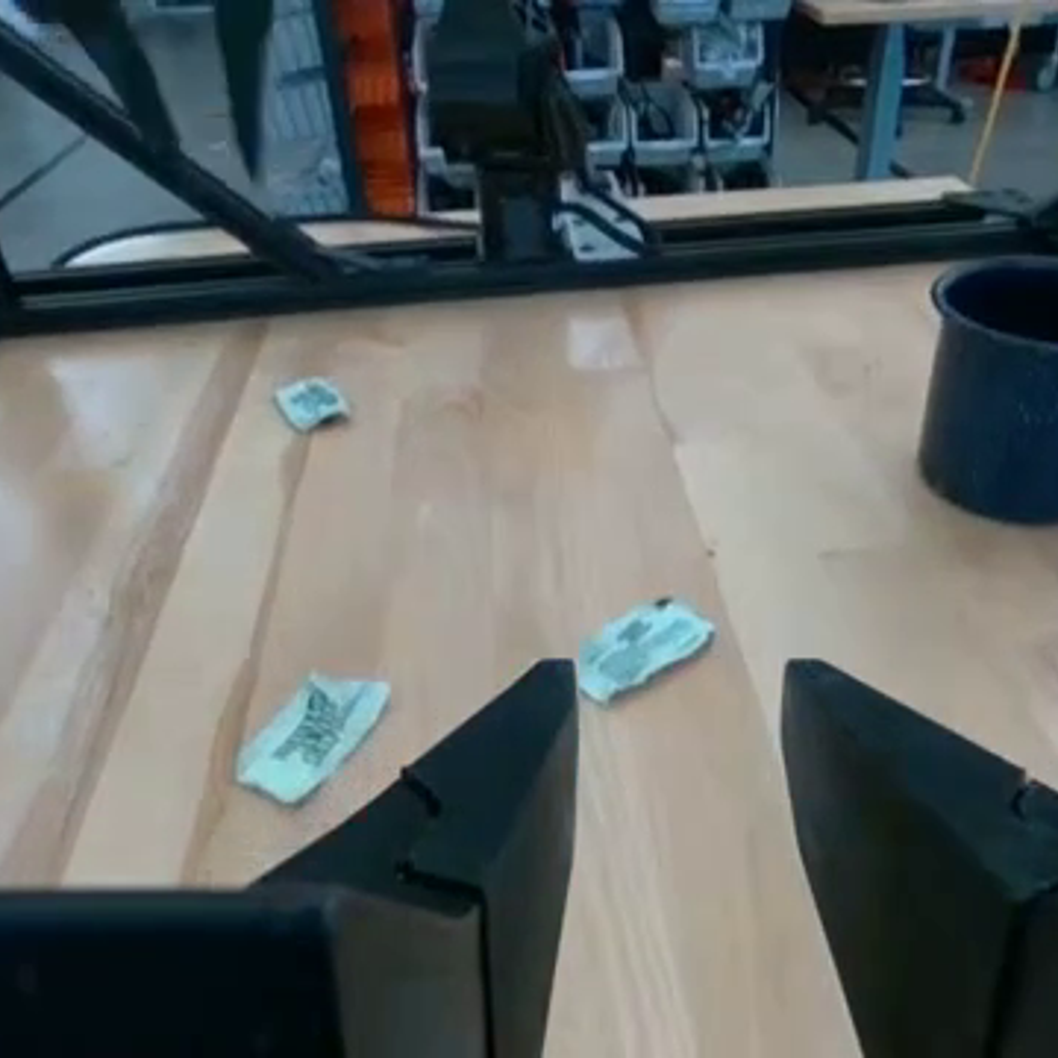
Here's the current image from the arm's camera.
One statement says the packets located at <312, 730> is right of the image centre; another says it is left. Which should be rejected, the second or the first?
the first
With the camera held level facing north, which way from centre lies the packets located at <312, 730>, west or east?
west
